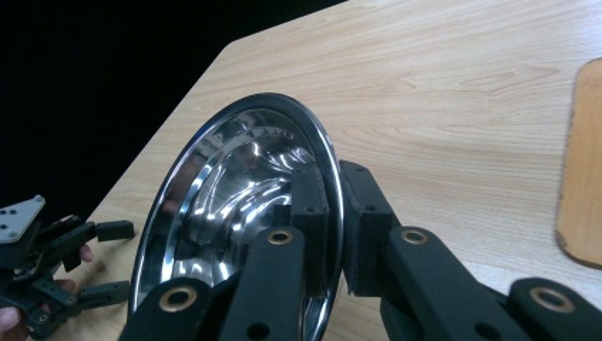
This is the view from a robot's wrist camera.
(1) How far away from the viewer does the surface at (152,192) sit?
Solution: 43.7cm
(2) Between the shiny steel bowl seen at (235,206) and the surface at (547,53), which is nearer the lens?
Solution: the shiny steel bowl seen at (235,206)
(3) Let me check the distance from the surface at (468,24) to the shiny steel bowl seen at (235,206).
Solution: 27.4cm
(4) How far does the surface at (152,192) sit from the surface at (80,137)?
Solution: 59.8cm
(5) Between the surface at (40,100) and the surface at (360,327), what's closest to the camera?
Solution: the surface at (360,327)
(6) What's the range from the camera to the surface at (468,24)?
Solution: 28.9cm
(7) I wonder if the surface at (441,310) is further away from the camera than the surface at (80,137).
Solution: no
